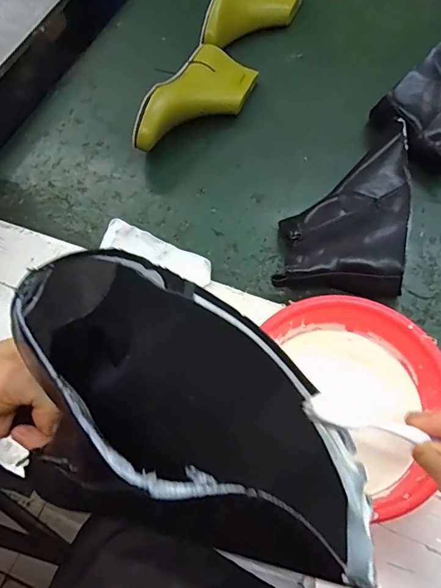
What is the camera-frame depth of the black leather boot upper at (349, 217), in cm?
55.1
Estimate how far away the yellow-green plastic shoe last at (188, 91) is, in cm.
67.0
